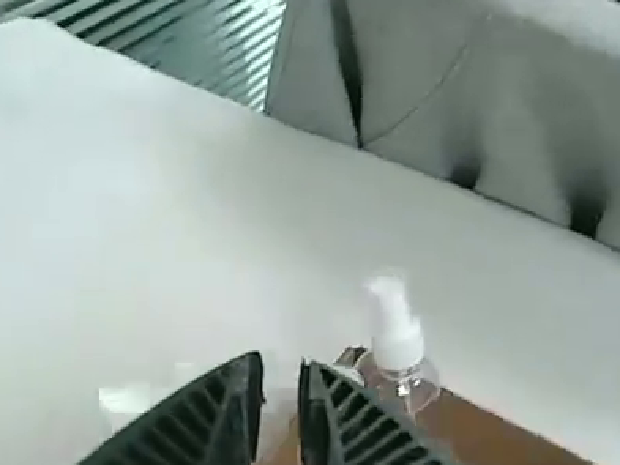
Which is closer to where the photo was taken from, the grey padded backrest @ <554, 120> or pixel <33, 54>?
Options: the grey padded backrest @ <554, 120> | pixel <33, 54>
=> the grey padded backrest @ <554, 120>
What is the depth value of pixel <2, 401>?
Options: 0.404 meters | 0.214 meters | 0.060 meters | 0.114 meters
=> 0.404 meters
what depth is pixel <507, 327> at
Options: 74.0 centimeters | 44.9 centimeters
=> 44.9 centimeters
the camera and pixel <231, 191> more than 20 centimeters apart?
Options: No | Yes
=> Yes
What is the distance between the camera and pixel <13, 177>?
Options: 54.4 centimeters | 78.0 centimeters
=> 54.4 centimeters
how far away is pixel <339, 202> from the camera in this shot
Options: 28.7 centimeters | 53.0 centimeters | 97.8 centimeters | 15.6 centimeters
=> 53.0 centimeters
